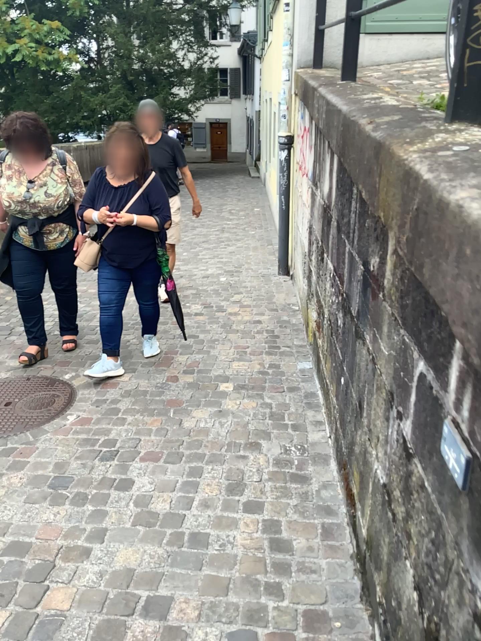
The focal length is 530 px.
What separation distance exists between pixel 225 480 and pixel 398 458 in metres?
1.11

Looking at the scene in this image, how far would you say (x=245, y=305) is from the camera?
448 centimetres

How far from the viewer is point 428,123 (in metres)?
1.25

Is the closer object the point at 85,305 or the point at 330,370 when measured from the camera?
the point at 330,370

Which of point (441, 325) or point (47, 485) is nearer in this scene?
point (441, 325)

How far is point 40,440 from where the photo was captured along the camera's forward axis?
8.52ft

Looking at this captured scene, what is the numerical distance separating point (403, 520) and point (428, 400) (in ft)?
1.25

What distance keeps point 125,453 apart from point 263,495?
715 mm

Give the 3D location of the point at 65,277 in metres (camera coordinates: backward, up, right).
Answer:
(-3.49, 0.24, -1.15)

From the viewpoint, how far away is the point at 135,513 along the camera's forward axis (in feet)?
6.78

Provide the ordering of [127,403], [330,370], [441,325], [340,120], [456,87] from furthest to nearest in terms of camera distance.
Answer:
1. [127,403]
2. [330,370]
3. [340,120]
4. [456,87]
5. [441,325]

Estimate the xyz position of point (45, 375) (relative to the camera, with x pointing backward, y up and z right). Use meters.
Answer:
(-3.31, -0.39, -1.22)

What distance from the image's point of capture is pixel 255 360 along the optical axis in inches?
135

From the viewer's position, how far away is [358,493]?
178 centimetres

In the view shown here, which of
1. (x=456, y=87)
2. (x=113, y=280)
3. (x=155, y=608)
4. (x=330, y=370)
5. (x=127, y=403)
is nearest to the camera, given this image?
(x=456, y=87)

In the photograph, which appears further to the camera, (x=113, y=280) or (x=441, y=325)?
(x=113, y=280)

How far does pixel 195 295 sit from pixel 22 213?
1.84 m

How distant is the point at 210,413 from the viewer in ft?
9.20

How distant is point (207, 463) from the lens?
238 cm

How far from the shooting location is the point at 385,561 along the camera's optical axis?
4.73 feet

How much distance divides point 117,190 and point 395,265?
214 centimetres

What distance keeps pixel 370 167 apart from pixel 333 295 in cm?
133

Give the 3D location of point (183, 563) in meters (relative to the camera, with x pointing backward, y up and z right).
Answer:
(-1.82, -0.86, -0.19)
